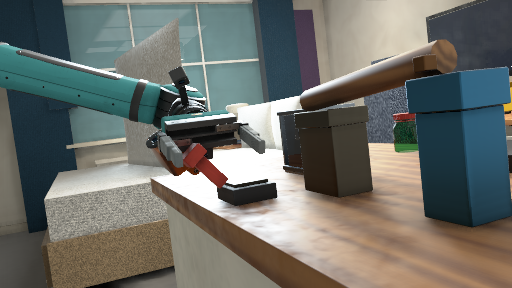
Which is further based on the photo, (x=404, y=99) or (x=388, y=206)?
(x=404, y=99)

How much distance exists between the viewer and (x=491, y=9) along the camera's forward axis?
2.454 metres

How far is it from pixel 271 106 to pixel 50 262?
2172 millimetres

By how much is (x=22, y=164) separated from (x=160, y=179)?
4.009 meters

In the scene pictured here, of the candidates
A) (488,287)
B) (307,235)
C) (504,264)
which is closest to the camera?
(488,287)

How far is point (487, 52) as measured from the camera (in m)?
2.514

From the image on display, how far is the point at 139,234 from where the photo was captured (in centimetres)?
263.4

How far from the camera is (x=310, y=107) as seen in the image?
670 millimetres

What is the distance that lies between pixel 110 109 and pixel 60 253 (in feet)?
6.736

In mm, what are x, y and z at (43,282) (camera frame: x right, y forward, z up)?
(-1412, 2853, -920)

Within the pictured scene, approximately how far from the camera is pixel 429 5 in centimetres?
429.4

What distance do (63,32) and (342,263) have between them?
15.949ft

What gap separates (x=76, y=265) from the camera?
249.9 cm

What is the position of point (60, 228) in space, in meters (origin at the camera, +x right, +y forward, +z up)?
(-1.131, 2.482, -0.489)

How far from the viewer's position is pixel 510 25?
2.363 metres

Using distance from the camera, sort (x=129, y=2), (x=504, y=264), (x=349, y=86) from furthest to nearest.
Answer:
(x=129, y=2) → (x=349, y=86) → (x=504, y=264)

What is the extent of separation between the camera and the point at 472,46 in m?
2.601

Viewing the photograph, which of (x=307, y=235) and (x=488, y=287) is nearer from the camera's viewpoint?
(x=488, y=287)

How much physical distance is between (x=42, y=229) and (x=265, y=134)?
2569 millimetres

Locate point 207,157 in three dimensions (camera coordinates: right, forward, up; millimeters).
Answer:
(-77, 683, -21)

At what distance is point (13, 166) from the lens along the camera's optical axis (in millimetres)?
4589

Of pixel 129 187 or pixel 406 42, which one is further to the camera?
pixel 406 42

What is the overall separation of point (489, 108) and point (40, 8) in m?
4.931
